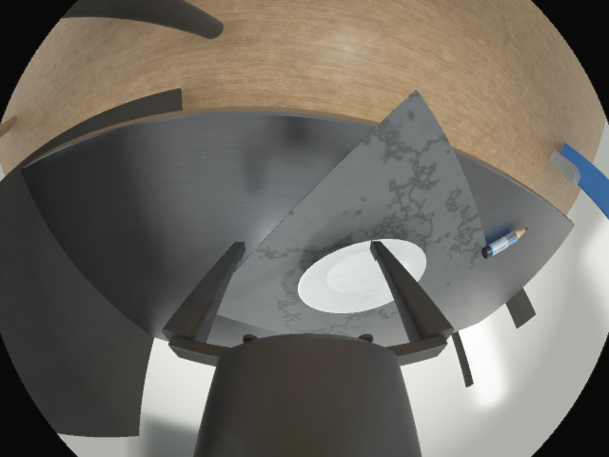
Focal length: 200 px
Measured from the camera, the marker at (501, 243) is 20.1 cm away.
The Euclidean distance from the point at (171, 282) to the point at (348, 134) measures 29.5 cm.
Measured from the camera, the closer of the plate at (356, 277) and the point at (339, 241) is the point at (339, 241).
Measured from the camera, the point at (502, 139) is 71.8 cm away.
The camera sees the point at (171, 282) at a depth of 24.5 cm.
Out of the point at (149, 135) and the point at (256, 436), closest to the camera is the point at (256, 436).
Comparing how far the point at (457, 198) and the point at (348, 134) are from the camera, the nearer is the point at (348, 134).
